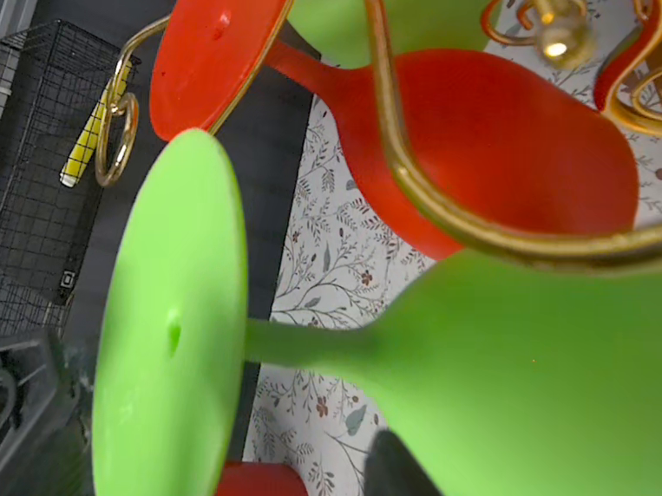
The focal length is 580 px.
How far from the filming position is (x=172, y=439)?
102 mm

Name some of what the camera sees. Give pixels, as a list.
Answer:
- stem (310, 345)

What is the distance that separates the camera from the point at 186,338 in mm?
107

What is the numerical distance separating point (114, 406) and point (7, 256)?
513 mm

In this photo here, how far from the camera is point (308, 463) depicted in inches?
24.81

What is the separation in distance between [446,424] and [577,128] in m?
0.134

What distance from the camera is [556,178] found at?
221mm

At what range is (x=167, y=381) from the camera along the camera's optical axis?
0.110 m

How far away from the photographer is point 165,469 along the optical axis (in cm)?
10.2

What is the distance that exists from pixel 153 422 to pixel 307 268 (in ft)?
1.891

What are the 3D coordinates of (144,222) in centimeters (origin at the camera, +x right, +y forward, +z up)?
(-4.6, 13.9, 0.6)

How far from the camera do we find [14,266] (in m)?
0.563

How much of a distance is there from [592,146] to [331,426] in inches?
17.16

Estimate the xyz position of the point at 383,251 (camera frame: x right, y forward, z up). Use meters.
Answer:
(0.045, 0.589, 0.001)

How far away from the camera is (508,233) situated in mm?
74
